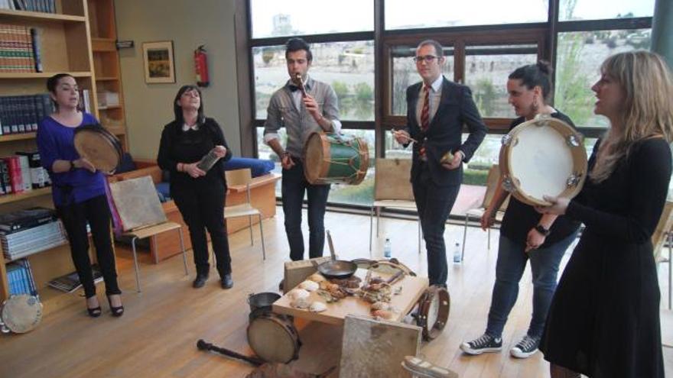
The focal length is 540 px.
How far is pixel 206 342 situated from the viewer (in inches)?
122

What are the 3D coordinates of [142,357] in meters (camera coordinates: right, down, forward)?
(-1.07, 0.93, 2.98)

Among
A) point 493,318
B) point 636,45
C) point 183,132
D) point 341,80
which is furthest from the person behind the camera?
point 341,80

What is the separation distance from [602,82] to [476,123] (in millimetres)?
1439

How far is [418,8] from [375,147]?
145 centimetres

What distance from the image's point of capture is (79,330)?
3336 mm

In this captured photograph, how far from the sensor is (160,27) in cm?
654

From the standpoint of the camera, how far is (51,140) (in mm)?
3193

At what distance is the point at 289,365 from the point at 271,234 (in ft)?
8.21

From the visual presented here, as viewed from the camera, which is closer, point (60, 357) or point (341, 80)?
point (60, 357)

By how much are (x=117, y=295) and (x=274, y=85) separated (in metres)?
3.42

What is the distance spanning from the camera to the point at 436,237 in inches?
130

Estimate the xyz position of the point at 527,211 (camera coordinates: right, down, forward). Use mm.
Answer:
(869, 101, 2459)

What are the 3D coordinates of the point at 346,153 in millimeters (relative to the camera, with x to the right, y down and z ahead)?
(62, -215, 3229)

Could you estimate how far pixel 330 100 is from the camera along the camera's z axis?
138 inches

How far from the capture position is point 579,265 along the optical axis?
1845 mm

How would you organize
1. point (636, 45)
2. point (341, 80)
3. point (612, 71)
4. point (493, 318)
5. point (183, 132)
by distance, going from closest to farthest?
point (612, 71)
point (493, 318)
point (183, 132)
point (636, 45)
point (341, 80)

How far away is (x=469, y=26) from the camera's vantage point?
5.02m

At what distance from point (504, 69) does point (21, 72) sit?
153 inches

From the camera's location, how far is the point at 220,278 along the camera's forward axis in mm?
3998

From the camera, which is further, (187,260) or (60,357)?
(187,260)

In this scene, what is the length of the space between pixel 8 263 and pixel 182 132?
1.40 meters
